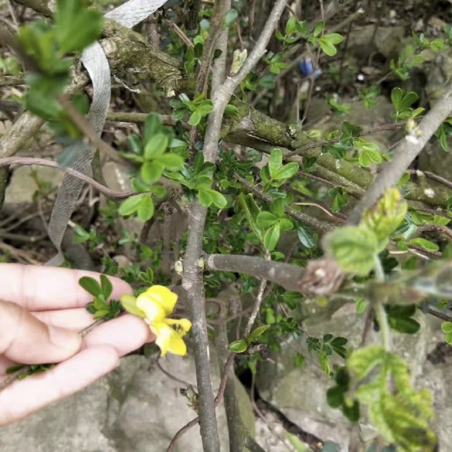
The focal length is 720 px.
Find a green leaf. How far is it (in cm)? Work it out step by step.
Position in the image: (385, 215)
Endpoints: (378, 250), (398, 190)
Size in pixels = √((398 - 378)² + (250 - 190)²) = 63 px
Real size ≈ 2.9 cm
Distance = focal length · real size / size in pixels = 720 · 2.9 / 63 = 33.1 cm
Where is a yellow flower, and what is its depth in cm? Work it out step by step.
Position in the image: (159, 318)
Endpoints: (142, 293), (186, 352)
Size in pixels = √((186 - 142)² + (352 - 293)²) = 74 px
Real size ≈ 4.4 cm
Distance = focal length · real size / size in pixels = 720 · 4.4 / 74 = 42.8 cm
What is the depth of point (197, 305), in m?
0.441
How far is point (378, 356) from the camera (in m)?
0.319
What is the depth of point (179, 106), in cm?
43.2
